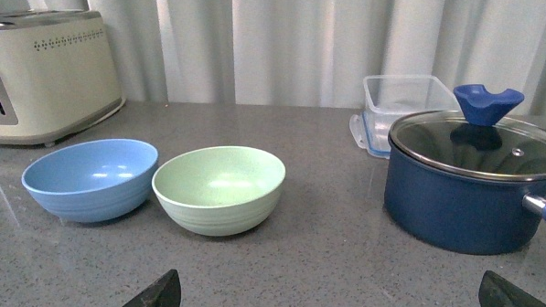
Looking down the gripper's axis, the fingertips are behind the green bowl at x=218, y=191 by thirty centimetres.
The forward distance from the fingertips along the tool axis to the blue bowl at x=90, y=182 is thirty-one centimetres.
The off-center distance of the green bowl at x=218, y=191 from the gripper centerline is ten centimetres left.
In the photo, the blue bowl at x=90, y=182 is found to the left of the gripper.
